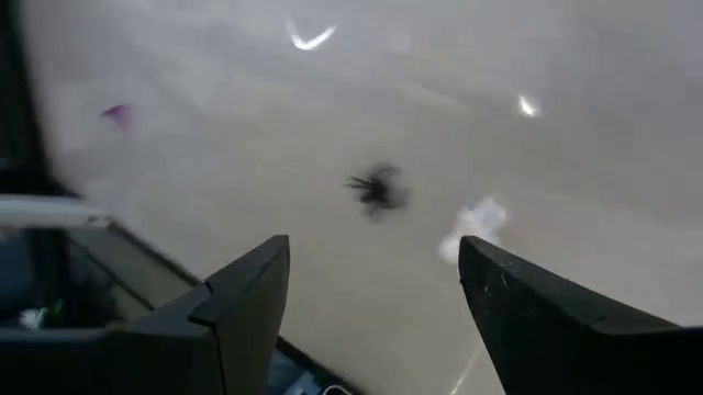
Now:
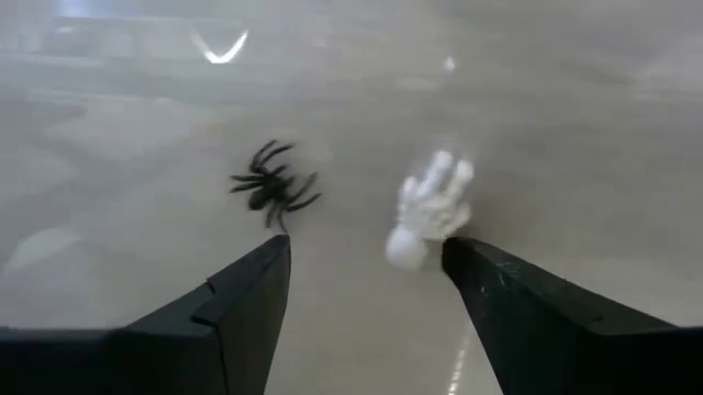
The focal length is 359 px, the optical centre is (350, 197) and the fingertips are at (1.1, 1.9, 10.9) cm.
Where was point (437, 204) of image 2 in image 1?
[479, 229]
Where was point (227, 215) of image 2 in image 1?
[340, 201]
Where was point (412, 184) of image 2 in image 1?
[465, 211]
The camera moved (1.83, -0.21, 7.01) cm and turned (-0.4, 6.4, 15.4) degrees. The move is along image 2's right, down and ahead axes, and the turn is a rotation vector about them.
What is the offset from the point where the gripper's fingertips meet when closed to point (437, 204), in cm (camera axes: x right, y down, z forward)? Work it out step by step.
Match in image 1: (479, 229)
Lens distortion: small
Corrected for the turn = (479, 229) rotated by (0.4, -6.4, -15.4) degrees = (439, 197)
Parallax in y = 197 − 204 = -7 px, too small to triangulate
Depth ≈ 9.8 cm
Right of the camera = (x − centre x) × depth / focal length = (437 − 350) × 9.8 / 359 = 2.4 cm
Down from the camera = (y − centre y) × depth / focal length = (204 − 197) × 9.8 / 359 = 0.2 cm
From the fingertips = (right, down, depth) − fingertips = (2.4, 0.2, 9.8) − (1.1, 1.9, 10.9) = (1.3, -1.7, -1.1) cm
Between the fingers? no
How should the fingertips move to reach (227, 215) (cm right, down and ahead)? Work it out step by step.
Match in image 1: (340, 201)
Lens distortion: small
Corrected for the turn = (340, 201) rotated by (0.4, -6.4, -15.4) degrees = (301, 206)
Parallax in x = 301 − 227 = 74 px
Pixels from centre = 301 − 350 = -49 px
Depth = (focal length × move right − pixels from centre × move ahead) / parallax = (359 × 1.83 − (-49) × 7.01) / 74 = (656.97 − (-343.49)) / 74 = 1000.46 / 74 = 13.5 cm
Right of the camera = (x − centre x) × depth / focal length = (227 − 350) × 13.5 / 359 = -4.6 cm
Down from the camera = (y − centre y) × depth / focal length = (215 − 197) × 13.5 / 359 = 0.7 cm
From the fingertips = (right, down, depth) − fingertips = (-4.6, 0.7, 13.5) − (1.1, 1.9, 10.9) = (-5.7, -1.2, 2.6) cm
Between the fingers? no
